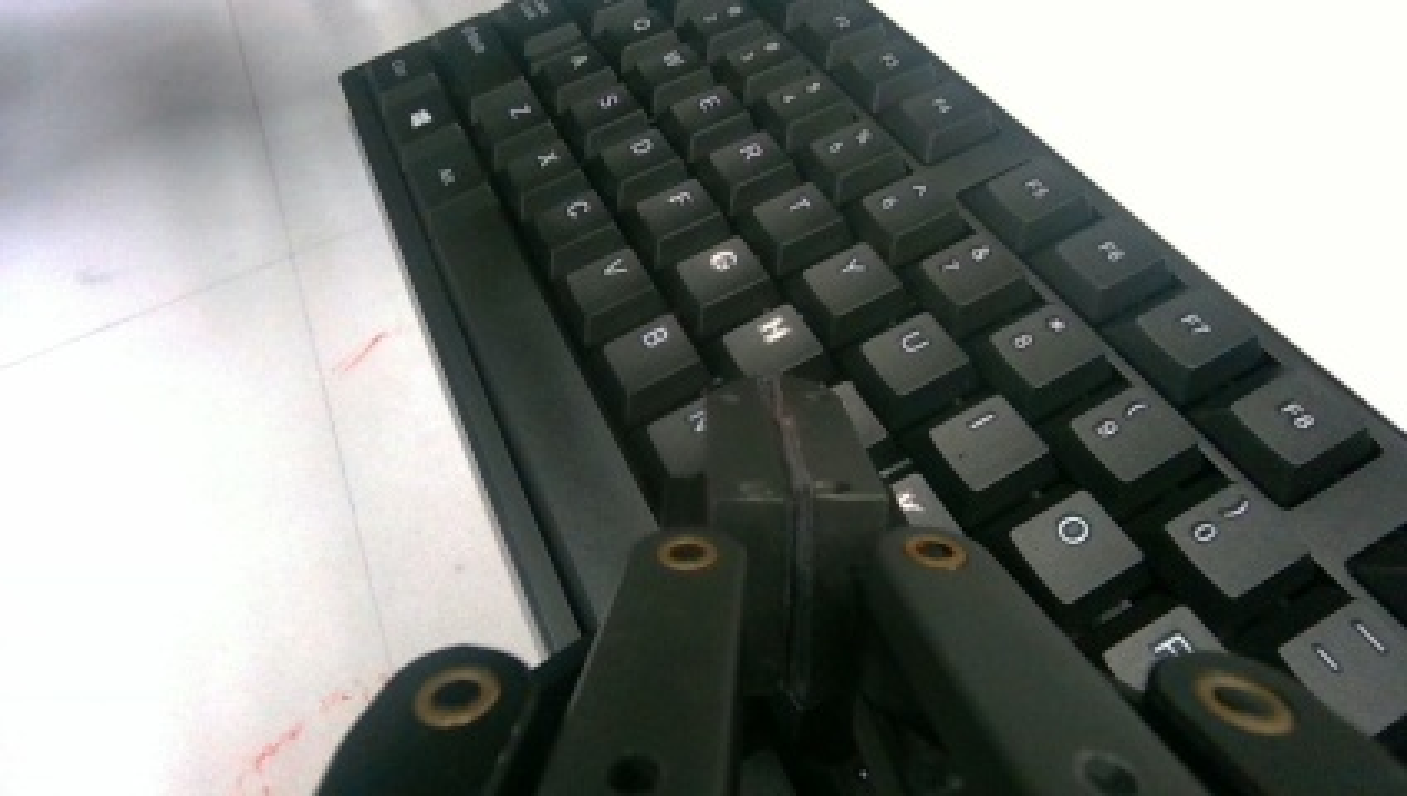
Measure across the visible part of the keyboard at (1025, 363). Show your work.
True size ~ 16.7 cm
Edges: (414, 289), (1366, 405)
Apparent size = sqrt((1366 - 414)**2 + (405 - 289)**2) = 959 px
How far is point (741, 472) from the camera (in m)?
0.077
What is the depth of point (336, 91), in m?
0.208
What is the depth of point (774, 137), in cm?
15.6
